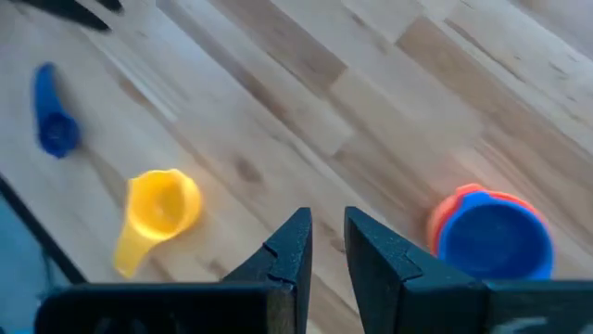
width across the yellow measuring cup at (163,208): 0.067 m
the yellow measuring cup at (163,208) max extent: 0.101 m
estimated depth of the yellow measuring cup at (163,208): 0.341 m
